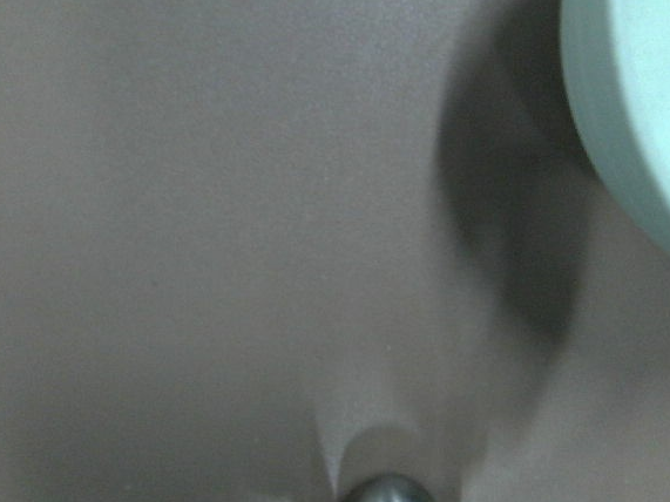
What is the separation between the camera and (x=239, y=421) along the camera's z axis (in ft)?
0.483

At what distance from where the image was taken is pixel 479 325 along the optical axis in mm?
150

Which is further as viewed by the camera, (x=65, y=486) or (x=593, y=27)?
(x=65, y=486)

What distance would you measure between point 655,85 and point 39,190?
158 mm

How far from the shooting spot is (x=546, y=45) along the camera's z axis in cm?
14.1

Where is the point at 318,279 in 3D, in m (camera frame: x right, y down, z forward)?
(-0.004, 0.008, 0.144)

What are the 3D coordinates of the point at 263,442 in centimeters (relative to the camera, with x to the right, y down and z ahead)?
(-1.9, 5.2, 14.8)

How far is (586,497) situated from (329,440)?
0.079 m

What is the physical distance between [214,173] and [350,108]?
1.52 inches

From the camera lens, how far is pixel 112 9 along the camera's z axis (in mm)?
132

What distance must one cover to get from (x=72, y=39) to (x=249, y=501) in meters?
0.128

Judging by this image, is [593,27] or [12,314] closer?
[593,27]

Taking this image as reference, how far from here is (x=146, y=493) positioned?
14.8 centimetres

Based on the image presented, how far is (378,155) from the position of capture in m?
0.142

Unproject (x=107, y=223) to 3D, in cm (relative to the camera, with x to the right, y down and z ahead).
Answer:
(-5.7, -0.7, 13.8)

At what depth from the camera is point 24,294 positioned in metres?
0.139

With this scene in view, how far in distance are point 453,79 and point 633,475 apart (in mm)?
127

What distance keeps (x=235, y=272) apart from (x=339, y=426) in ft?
0.168

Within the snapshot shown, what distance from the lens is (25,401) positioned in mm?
142

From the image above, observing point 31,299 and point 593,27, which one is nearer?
point 593,27

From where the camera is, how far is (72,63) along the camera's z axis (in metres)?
0.133
